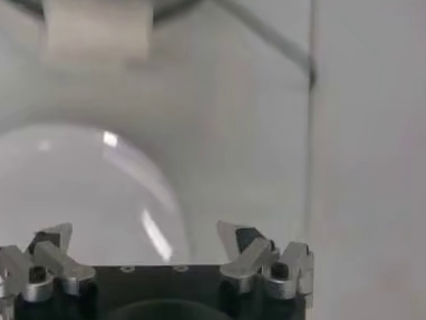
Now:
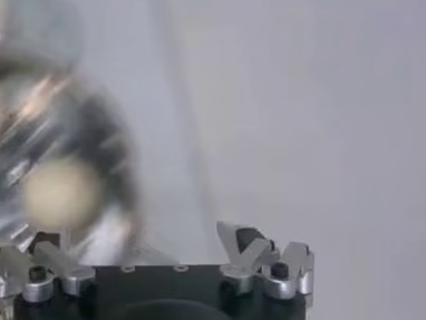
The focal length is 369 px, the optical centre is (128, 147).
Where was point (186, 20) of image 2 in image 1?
out of view
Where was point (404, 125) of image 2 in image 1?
out of view
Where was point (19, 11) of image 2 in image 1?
out of view
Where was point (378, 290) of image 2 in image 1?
out of view
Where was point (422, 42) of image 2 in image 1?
out of view
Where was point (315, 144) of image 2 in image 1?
out of view
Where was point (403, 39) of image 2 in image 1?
out of view
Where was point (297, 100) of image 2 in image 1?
out of view
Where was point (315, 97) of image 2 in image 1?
out of view
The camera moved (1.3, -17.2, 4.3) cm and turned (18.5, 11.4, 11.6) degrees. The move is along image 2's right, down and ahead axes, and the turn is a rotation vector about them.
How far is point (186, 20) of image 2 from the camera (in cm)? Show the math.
In image 1: out of view, so can't triangulate
Depth by eye: about 68.1 cm
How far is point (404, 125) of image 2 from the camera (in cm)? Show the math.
In image 1: out of view, so can't triangulate
Depth by eye: about 33.4 cm
